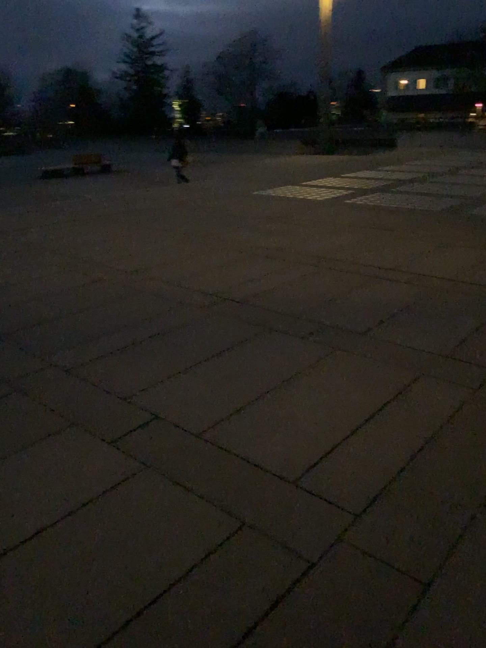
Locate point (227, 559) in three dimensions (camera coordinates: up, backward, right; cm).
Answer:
(-109, -243, -6)

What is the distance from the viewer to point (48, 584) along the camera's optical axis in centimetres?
232

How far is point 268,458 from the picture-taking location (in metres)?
3.15

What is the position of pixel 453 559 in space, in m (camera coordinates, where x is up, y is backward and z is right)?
(-1.08, -2.39, 0.94)

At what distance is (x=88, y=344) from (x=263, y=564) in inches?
114

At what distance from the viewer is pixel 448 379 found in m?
4.00

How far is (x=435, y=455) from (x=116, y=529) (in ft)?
5.97

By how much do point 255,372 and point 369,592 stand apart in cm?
212

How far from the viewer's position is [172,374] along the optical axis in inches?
165

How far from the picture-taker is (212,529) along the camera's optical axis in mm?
2613

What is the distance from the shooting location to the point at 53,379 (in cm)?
415

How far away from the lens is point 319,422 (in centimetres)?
350

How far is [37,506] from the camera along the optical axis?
2785 millimetres

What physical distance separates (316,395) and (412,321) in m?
1.63

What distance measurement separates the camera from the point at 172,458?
3170 millimetres

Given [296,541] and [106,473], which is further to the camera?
[106,473]

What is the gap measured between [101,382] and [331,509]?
210cm

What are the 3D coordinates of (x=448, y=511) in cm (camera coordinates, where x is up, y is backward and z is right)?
(-97, -269, 103)

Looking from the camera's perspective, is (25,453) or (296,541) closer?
(296,541)

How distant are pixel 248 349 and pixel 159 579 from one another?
246 cm
